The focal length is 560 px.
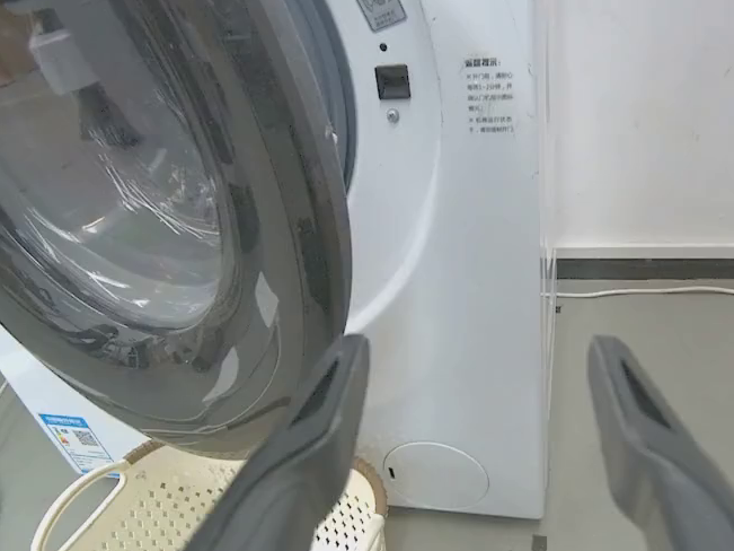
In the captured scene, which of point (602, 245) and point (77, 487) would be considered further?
point (602, 245)

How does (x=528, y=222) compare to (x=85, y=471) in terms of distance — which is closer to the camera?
(x=528, y=222)

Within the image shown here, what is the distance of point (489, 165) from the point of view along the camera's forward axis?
1.208 feet

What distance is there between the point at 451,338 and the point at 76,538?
0.399m

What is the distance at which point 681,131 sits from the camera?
0.787 m

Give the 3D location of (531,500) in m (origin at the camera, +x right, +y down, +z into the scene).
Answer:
(0.169, 0.234, 0.538)

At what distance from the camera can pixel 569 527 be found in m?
0.567

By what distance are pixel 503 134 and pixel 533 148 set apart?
0.022 m

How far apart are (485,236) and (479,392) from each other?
0.156m

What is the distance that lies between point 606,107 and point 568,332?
1.157ft

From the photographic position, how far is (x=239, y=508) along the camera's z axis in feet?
0.237

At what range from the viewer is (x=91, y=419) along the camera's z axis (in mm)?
678

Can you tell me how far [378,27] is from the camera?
36.7 centimetres

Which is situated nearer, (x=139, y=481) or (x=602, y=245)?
(x=139, y=481)

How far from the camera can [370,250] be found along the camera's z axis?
454 mm

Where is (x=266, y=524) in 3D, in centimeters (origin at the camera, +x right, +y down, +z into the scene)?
(-1.2, 3.1, 6.9)

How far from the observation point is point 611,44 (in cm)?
77.0

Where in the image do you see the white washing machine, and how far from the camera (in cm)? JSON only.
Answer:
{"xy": [444, 255], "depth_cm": 41.5}
